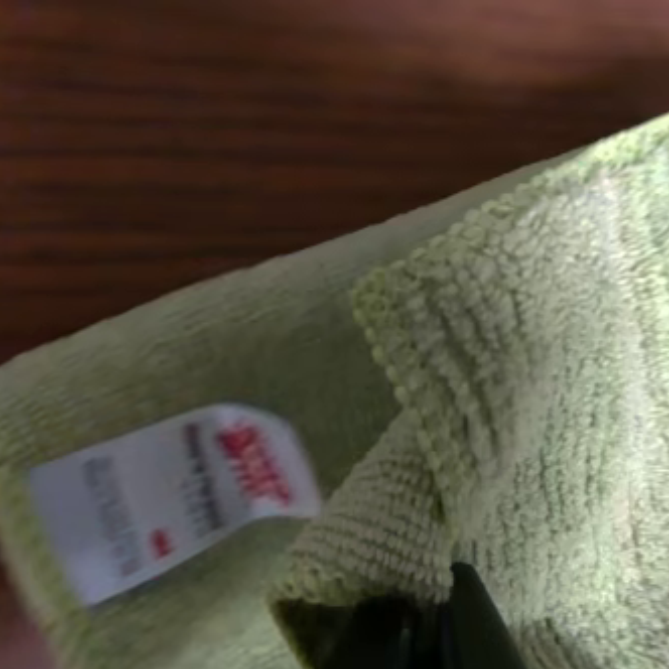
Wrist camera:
[request] Given that the cloth at (x=559, y=363) won't move, must the small white tag go left or right to reach it?
[reply] right
[request] If the gripper has to avoid the small white tag, which way should it move vertically in the image, up or down?
[reply] down
[request] Relative to the photo, should the cloth at (x=559, y=363) be pushed down or up so it arrives at the small white tag?
[reply] down
